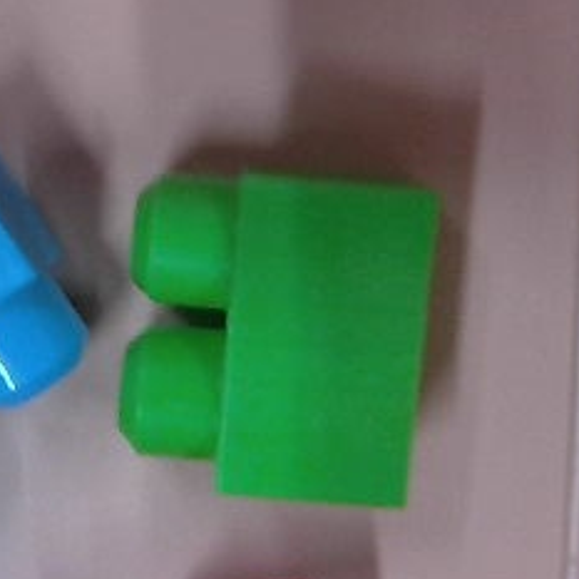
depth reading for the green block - 223mm.
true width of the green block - 53mm.
